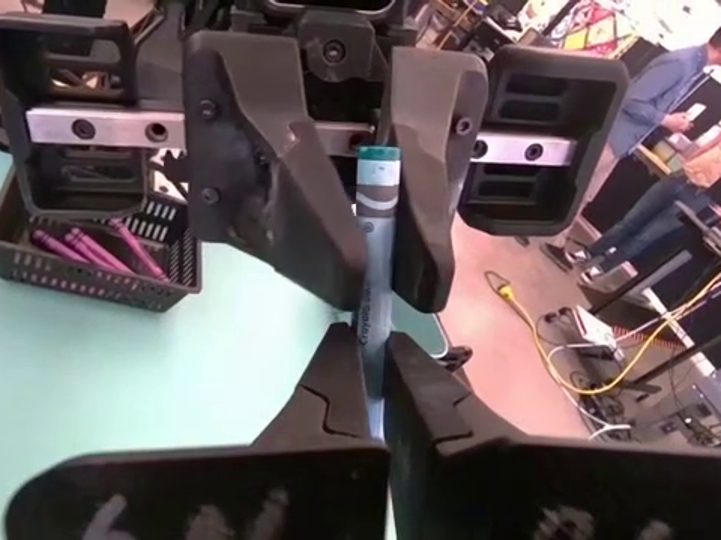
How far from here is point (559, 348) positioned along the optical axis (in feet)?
9.317

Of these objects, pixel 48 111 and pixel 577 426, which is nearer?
pixel 48 111

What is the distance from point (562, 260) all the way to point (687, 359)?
1247 mm

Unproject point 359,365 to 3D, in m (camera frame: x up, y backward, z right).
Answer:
(-0.016, -0.084, 0.000)

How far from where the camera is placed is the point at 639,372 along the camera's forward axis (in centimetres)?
282.6

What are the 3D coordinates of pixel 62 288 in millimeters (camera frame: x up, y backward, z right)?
(-15, -370, -236)

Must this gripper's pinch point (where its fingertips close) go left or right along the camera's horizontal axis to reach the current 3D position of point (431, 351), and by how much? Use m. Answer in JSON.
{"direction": "right", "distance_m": 0.074}

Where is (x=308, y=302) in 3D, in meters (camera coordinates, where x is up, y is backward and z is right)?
(-0.037, -0.554, -0.060)

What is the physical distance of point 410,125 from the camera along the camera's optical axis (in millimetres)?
132

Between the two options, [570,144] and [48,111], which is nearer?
[48,111]

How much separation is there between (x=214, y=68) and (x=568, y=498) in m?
0.129

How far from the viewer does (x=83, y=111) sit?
0.142 meters

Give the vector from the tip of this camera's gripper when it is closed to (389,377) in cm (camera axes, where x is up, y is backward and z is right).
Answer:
(0.0, 2.3, 0.2)

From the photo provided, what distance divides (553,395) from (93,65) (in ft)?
8.601

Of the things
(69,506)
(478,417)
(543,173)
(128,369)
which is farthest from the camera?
(128,369)

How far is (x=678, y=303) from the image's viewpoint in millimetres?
2876

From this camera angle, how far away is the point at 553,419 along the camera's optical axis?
229.4cm

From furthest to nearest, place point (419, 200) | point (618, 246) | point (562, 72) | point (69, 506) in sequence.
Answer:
point (618, 246) > point (562, 72) > point (419, 200) > point (69, 506)

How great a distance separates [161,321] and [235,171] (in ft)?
1.014

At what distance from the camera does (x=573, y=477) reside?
41mm

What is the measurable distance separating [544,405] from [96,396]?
2.322 metres

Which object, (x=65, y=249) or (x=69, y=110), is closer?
(x=69, y=110)

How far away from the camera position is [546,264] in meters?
3.754

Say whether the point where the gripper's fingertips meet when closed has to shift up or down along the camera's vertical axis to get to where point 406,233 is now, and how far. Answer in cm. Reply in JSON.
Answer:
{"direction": "up", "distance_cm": 2.7}

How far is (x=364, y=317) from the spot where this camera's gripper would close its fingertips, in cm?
0.9

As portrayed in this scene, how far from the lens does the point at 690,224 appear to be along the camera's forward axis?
2833 millimetres

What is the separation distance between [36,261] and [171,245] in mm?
136
